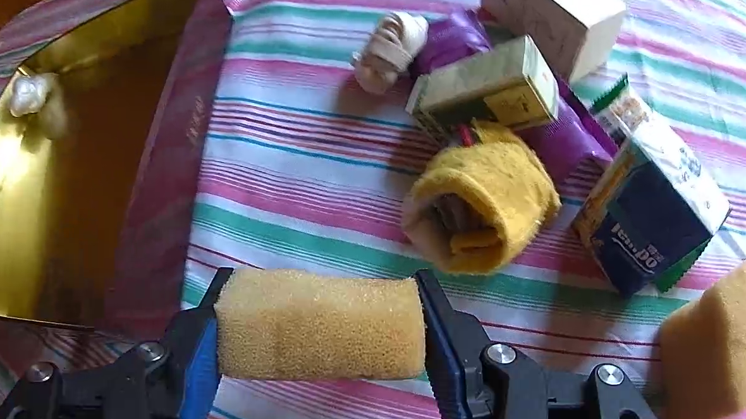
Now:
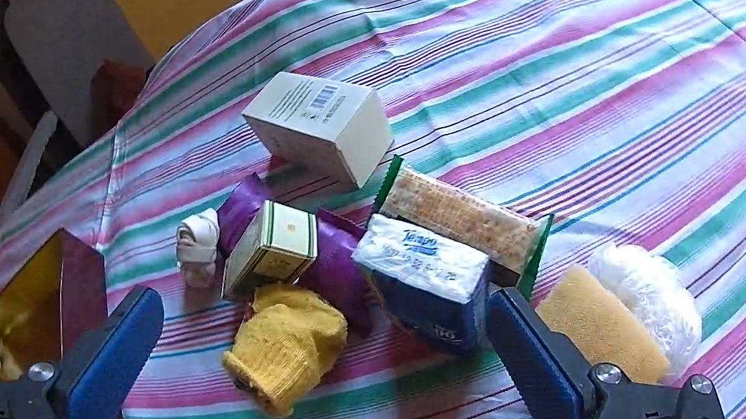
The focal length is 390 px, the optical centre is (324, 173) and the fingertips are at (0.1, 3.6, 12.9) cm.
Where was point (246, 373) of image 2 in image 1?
[488, 203]
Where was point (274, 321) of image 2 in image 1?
[518, 160]
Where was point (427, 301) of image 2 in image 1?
[677, 216]
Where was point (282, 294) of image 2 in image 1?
[513, 137]
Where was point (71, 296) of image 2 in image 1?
[190, 41]
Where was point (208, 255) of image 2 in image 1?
[403, 63]
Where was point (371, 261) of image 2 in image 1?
[649, 151]
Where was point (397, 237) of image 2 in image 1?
[672, 144]
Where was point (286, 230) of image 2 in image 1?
[541, 76]
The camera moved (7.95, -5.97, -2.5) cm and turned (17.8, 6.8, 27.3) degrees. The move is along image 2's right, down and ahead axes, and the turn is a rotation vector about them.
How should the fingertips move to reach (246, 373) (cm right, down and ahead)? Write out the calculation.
Same point in image 1: (488, 203)
Lens distortion: too large to triangulate
Depth by eye ≈ 14.3 cm
Right of the camera ≈ -3.2 cm
Down from the camera ≈ 8.2 cm
From the fingertips = (right, down, depth) - fingertips = (-3.2, 8.2, 14.3) - (0.1, 3.6, 12.9) = (-3.3, 4.6, 1.4) cm
Between the fingers? no
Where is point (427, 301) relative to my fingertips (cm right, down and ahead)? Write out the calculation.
Same point in image 1: (677, 216)
Lens distortion: too large to triangulate
Depth by eye ≈ 13.8 cm
Right of the camera ≈ 3.9 cm
Down from the camera ≈ 4.8 cm
From the fingertips = (right, down, depth) - fingertips = (3.9, 4.8, 13.8) - (0.1, 3.6, 12.9) = (3.8, 1.2, 0.9) cm
Between the fingers? maybe
